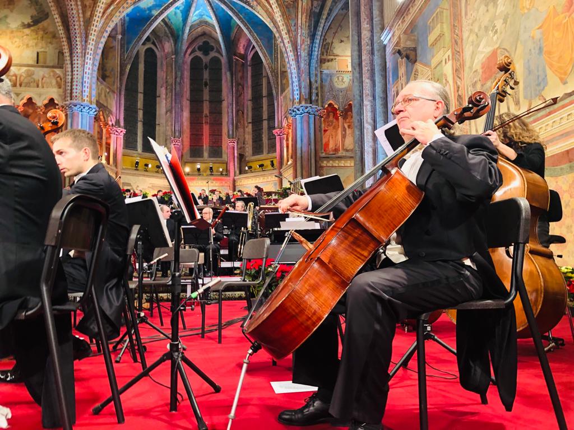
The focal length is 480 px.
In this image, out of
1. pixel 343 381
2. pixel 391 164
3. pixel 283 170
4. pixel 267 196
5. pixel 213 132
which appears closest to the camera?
pixel 343 381

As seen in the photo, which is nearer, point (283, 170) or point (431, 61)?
point (431, 61)

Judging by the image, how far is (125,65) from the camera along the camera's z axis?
23.1 metres

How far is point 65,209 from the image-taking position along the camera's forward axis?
1.75 metres

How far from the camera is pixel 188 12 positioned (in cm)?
2450

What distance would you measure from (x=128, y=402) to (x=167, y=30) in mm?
25575

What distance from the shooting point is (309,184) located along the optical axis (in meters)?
5.73

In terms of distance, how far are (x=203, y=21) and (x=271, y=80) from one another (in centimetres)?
585

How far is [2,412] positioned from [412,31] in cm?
771

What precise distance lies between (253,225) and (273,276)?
640cm

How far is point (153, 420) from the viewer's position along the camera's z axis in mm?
2229

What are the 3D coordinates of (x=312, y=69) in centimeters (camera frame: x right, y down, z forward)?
(102, -584, 1930)

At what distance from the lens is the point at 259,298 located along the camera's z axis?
134 inches

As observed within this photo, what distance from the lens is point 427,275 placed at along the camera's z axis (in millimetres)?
1869

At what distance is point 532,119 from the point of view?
513 cm

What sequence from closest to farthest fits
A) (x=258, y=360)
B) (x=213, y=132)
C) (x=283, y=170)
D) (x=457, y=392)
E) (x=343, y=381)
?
1. (x=343, y=381)
2. (x=457, y=392)
3. (x=258, y=360)
4. (x=283, y=170)
5. (x=213, y=132)

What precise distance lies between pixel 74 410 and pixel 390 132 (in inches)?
99.0

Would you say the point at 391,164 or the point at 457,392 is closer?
the point at 391,164

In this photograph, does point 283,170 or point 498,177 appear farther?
point 283,170

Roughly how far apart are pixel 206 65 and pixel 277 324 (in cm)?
2641

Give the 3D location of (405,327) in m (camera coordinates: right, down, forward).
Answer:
(1.11, 1.06, 4.54)

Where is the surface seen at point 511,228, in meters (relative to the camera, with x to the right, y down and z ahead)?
(0.96, 0.06, 2.06)

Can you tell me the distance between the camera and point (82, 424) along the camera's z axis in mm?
2162
